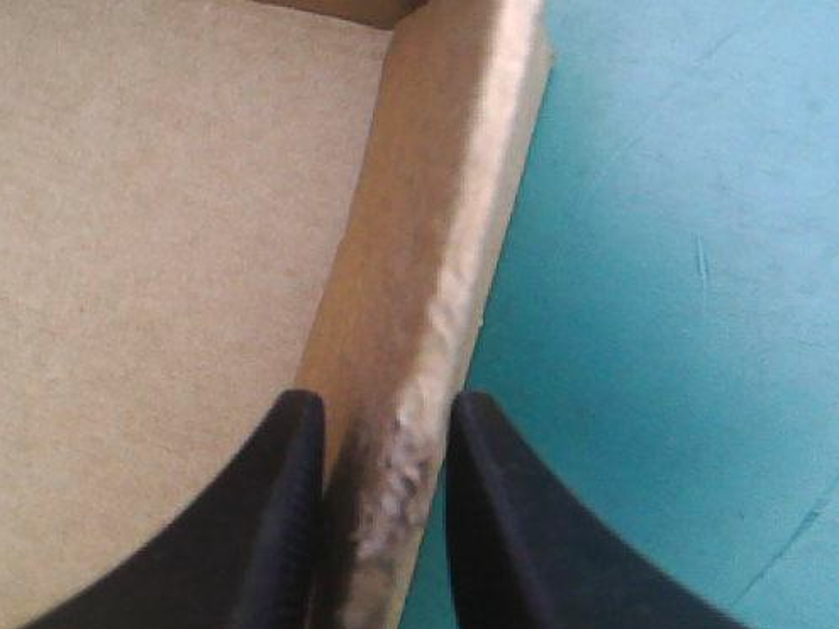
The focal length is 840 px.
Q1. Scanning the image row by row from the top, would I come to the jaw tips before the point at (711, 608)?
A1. Yes.

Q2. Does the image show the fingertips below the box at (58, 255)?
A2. Yes.

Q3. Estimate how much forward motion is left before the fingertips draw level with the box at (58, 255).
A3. That'd be 9.1 centimeters.

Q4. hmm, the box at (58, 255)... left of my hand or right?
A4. Left, I think.

